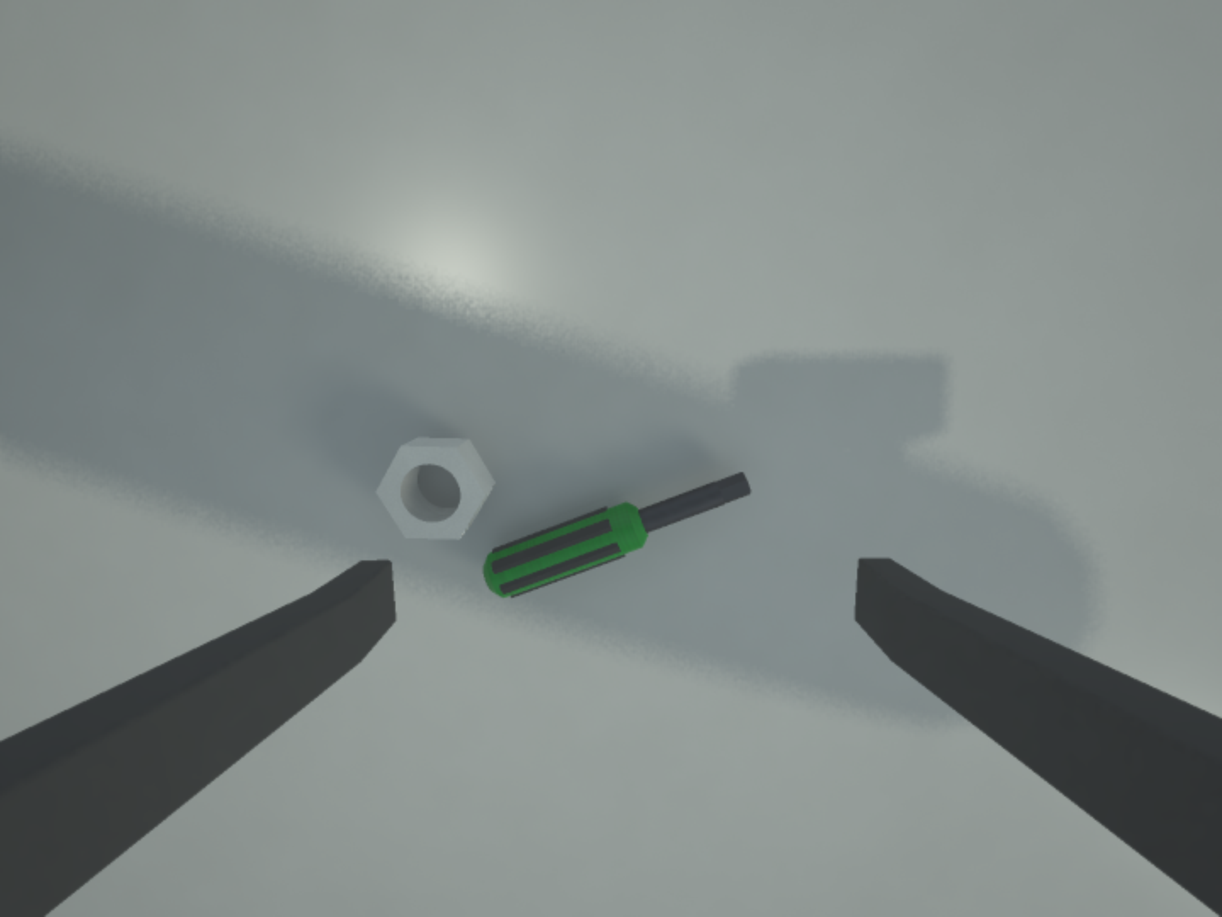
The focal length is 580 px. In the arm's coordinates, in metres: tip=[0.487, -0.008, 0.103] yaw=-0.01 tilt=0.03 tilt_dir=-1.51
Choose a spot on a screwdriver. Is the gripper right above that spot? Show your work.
Screwdriver: at (596, 539)
Going straight down, the gripper lands at: (622, 492)
Gap right in the image ≈ -0.009 m
Gap up in the image ≈ -0.011 m
Image right, in the arm's axes = (cos(yaw), sin(yaw)) = (cos(-0.01), sin(-0.01)) = (1.000, -0.010)
Image up, in the arm's axes = (-sin(yaw), cos(yaw)) = (0.010, 1.000)
Move = gap right × image right + gap up × image up = -0.009 × (1.000, -0.010) + (-0.011) × (0.010, 1.000) = (-0.009, -0.011) m
New position = tip + move = (0.487, -0.008) + (-0.009, -0.011) = (0.478, -0.019) m
Distance to move = √((-0.009)² + (-0.011)²) = 0.014 m
Lined up (within 0.02 m)? 0.014 < 0.02, so yes
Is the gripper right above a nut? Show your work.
Nut: at (416, 505)
Going straight down, the gripper lands at: (622, 492)
Gap right in the image ≈ -0.072 m
Gap up in the image ≈ -0.002 m
Image right, in the arm's axes = (cos(yaw), sin(yaw)) = (cos(-0.01), sin(-0.01)) = (1.000, -0.010)
Image up, in the arm's axes = (-sin(yaw), cos(yaw)) = (0.010, 1.000)
Move = gap right × image right + gap up × image up = -0.072 × (1.000, -0.010) + (-0.002) × (0.010, 1.000) = (-0.072, -0.001) m
New position = tip + move = (0.487, -0.008) + (-0.072, -0.001) = (0.415, -0.009) m
Distance to move = √((-0.072)² + (-0.001)²) = 0.072 m
Lined up (within 0.02 m)? 0.072 ≥ 0.02, so no
